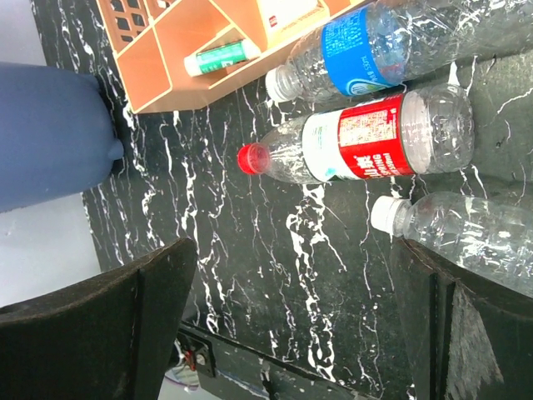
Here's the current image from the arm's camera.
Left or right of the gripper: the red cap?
Left
